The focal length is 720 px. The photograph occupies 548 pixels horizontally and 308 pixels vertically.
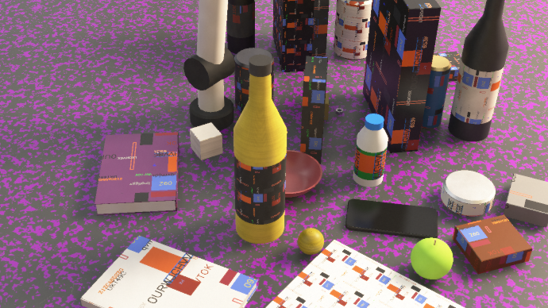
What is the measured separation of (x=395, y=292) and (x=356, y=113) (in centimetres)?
46.6

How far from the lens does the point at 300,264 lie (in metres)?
1.079

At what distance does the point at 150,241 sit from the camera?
109.4 cm

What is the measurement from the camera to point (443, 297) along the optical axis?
39.99 inches

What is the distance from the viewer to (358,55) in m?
1.546

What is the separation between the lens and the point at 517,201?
1154mm

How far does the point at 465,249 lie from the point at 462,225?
3.9cm

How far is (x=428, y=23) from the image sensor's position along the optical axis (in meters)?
1.144

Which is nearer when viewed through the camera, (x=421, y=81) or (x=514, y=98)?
(x=421, y=81)

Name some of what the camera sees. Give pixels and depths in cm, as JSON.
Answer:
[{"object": "phone", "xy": [391, 219], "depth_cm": 114.7}, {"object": "book", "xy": [368, 305], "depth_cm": 100.3}, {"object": "bottle", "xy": [260, 160], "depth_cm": 101.4}]

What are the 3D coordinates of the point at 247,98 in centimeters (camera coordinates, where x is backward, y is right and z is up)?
(-136.2, -5.0, 10.4)

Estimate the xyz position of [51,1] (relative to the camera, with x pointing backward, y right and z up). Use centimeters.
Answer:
(-175.5, -53.4, 36.5)

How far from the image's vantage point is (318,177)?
1200 millimetres

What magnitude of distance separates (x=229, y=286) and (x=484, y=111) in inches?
22.72

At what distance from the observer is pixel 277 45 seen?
1.557 meters

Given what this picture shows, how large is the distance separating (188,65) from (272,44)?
1.204 ft
